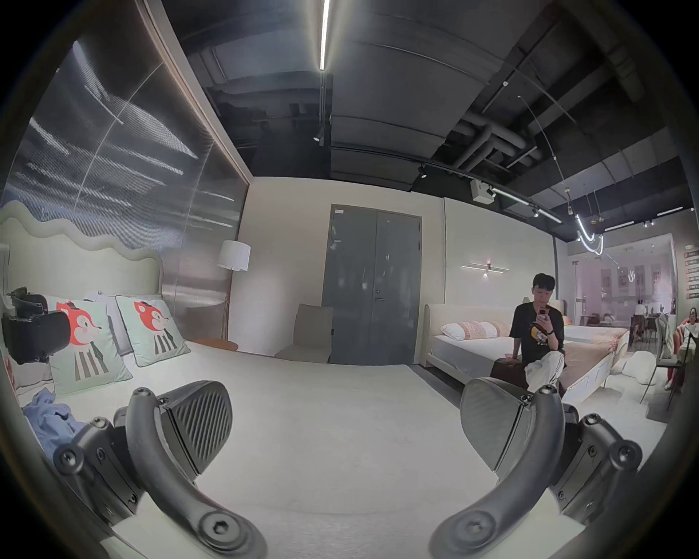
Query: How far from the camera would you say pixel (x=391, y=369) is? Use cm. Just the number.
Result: 122
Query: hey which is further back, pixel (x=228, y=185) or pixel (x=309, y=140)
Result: pixel (x=309, y=140)
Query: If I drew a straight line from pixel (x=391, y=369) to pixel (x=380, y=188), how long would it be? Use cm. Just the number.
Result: 277
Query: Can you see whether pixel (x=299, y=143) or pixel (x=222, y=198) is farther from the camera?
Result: pixel (x=299, y=143)
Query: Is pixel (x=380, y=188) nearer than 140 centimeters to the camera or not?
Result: Nope
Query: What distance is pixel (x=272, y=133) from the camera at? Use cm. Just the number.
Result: 293
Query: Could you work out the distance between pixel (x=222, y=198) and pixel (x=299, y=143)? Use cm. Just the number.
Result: 173
